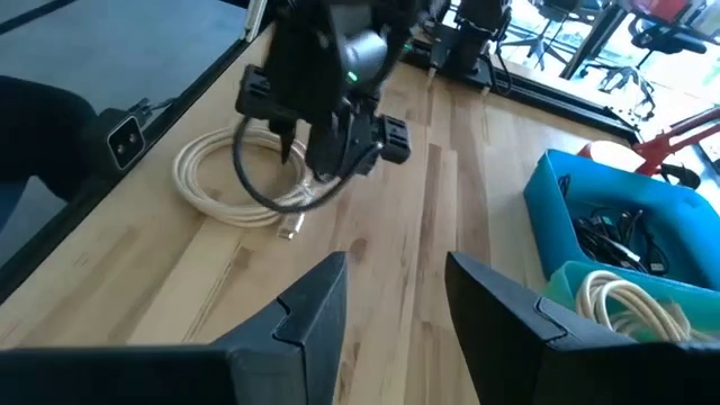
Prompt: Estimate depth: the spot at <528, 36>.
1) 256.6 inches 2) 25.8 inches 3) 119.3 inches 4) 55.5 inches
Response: 3) 119.3 inches

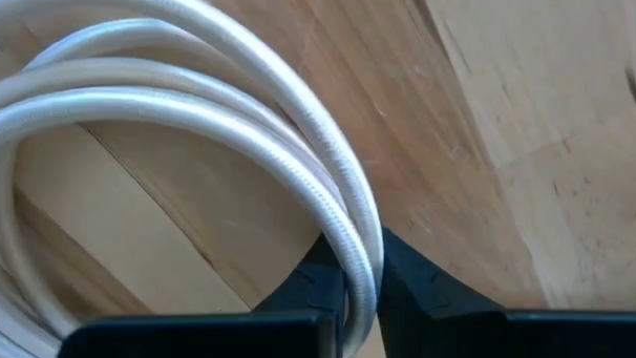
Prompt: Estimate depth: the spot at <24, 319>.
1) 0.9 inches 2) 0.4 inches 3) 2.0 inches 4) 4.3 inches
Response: 4) 4.3 inches

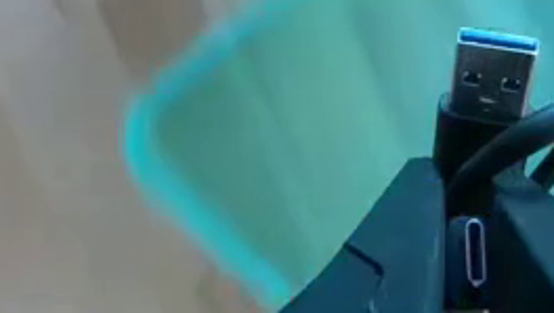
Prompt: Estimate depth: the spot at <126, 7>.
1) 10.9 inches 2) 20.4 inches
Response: 1) 10.9 inches

